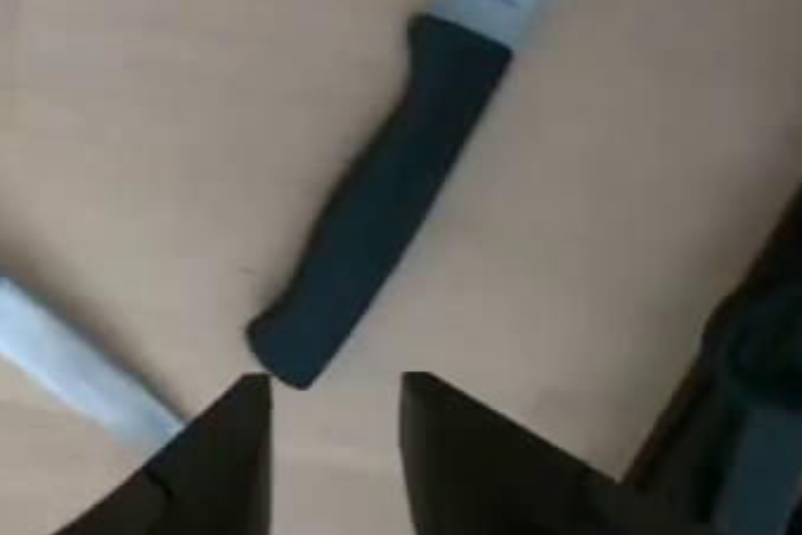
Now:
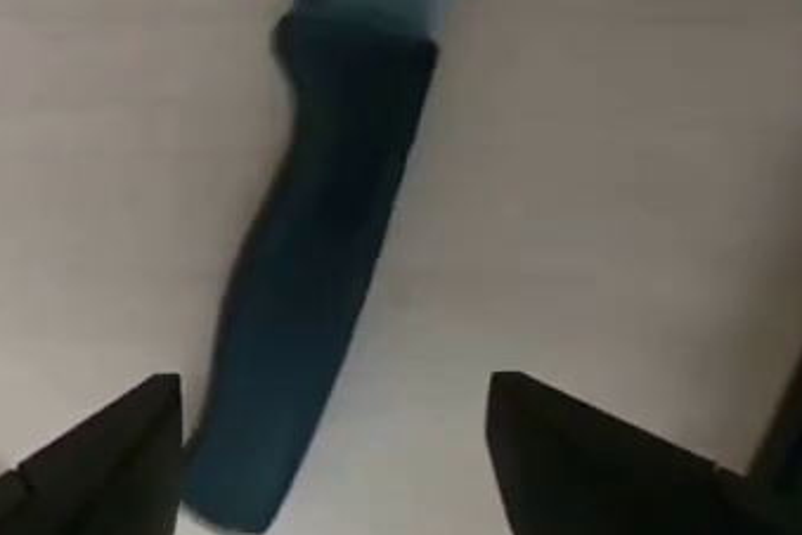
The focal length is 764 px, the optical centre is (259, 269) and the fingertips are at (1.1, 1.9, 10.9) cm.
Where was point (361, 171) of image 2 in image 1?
[443, 131]
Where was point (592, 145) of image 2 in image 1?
[601, 144]
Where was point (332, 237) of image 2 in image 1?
[407, 180]
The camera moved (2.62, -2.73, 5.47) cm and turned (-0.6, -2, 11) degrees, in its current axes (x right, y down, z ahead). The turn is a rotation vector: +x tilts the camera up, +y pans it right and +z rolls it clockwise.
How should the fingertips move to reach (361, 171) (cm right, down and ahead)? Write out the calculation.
Same point in image 1: (443, 131)
Lens distortion: small
Corrected for the turn = (443, 131) rotated by (0.6, 2, -11) degrees = (441, 86)
Disparity in y = 86 − 171 = -85 px
Pixels from centre = 86 − 269 = -183 px
Depth = (focal length × move down − pixels from centre × move ahead) ÷ disparity = (764 × (-2.73) − (-183) × 5.47) ÷ (-85) = (-2085.72 − (-1001.01)) ÷ (-85) = -1084.71 ÷ (-85) = 12.8 cm
Right of the camera = (x − centre x) × depth ÷ focal length = (361 − 259) × 12.8 ÷ 764 = 1.7 cm
Down from the camera = (y − centre y) × depth ÷ focal length = (171 − 269) × 12.8 ÷ 764 = -1.6 cm
Offset = (right, down, depth) − fingertips = (1.7, -1.6, 12.8) − (1.1, 1.9, 10.9) = (0.6, -3.5, 1.9) cm
Between the fingers? no
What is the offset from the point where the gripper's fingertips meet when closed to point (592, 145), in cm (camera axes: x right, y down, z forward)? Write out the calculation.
Same point in image 1: (601, 144)
Lens distortion: small
Corrected for the turn = (601, 144) rotated by (0.6, 2, -11) degrees = (602, 67)
Disparity in y = 67 − 145 = -78 px
Pixels from centre = 67 − 269 = -202 px
Depth = (focal length × move down − pixels from centre × move ahead) ÷ disparity = (764 × (-2.73) − (-202) × 5.47) ÷ (-78) = (-2085.72 − (-1104.94)) ÷ (-78) = -980.78 ÷ (-78) = 12.6 cm
Right of the camera = (x − centre x) × depth ÷ focal length = (592 − 259) × 12.6 ÷ 764 = 5.5 cm
Down from the camera = (y − centre y) × depth ÷ focal length = (145 − 269) × 12.6 ÷ 764 = -2.0 cm
Offset = (right, down, depth) − fingertips = (5.5, -2.0, 12.6) − (1.1, 1.9, 10.9) = (4.4, -3.9, 1.7) cm
Between the fingers? no
